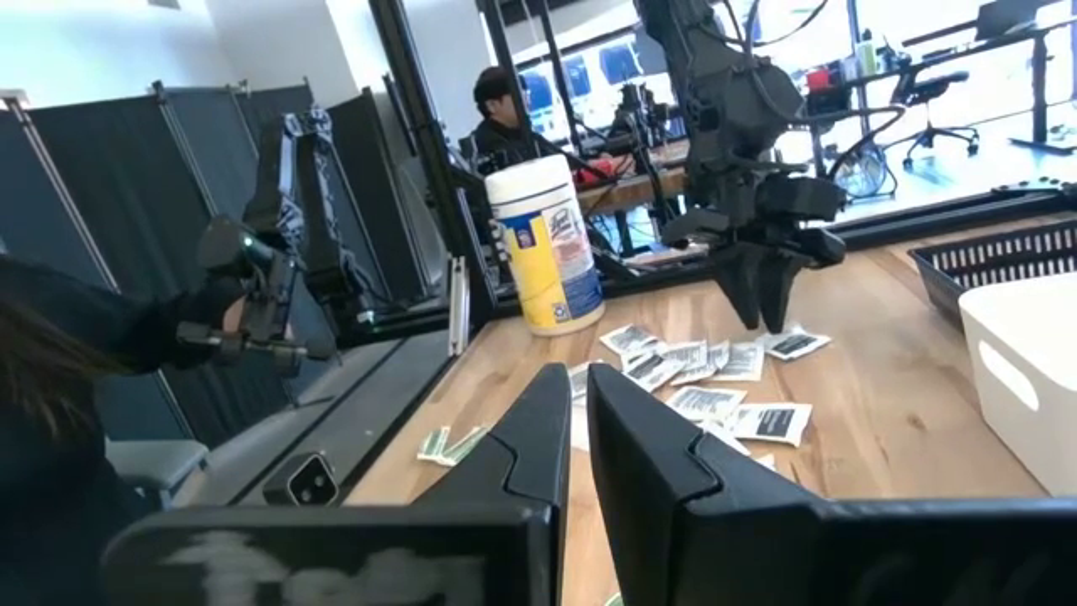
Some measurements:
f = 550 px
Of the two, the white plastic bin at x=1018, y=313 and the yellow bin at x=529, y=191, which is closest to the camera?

The white plastic bin.

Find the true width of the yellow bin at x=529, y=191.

9.8 cm.

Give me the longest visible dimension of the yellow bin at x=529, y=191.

21.4 cm.

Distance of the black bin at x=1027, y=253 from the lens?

47.1 cm.

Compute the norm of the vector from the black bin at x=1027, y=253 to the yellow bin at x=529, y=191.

47.8 cm.

